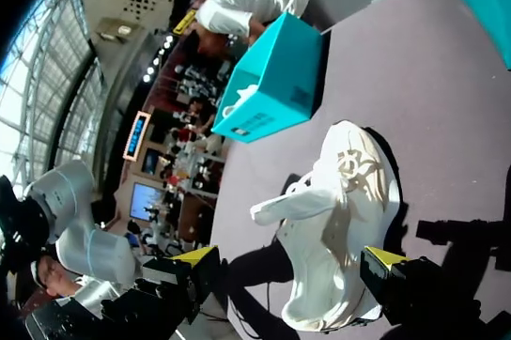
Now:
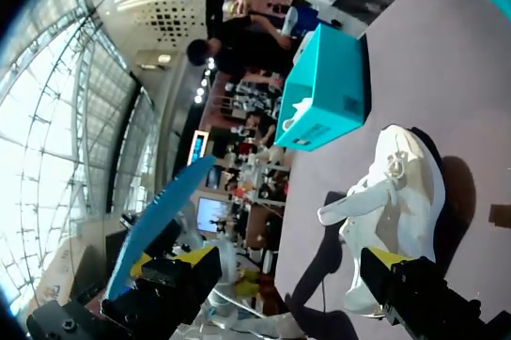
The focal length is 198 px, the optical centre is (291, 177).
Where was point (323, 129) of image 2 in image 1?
[266, 119]
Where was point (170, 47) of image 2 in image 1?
[133, 19]
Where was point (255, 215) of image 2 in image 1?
[188, 206]
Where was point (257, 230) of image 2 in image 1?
[190, 221]
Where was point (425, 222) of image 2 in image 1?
[377, 230]
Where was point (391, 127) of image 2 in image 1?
[343, 122]
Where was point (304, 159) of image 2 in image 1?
[241, 150]
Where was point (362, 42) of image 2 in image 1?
[325, 38]
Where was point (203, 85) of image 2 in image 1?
[154, 64]
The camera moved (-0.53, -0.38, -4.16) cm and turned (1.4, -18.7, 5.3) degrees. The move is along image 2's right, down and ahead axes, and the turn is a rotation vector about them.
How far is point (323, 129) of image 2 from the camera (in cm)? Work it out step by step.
Match in image 1: (266, 119)
Lens distortion: small
Without the rotation = (266, 119) rotated by (-1.4, 18.7, -5.3) degrees = (326, 123)
Disparity in y = 123 − 129 = -6 px, too small to triangulate
Depth by eye ≈ 51.7 cm
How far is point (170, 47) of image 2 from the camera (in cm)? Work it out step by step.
Match in image 1: (133, 19)
Lens distortion: too large to triangulate
Depth by eye ≈ 479.6 cm
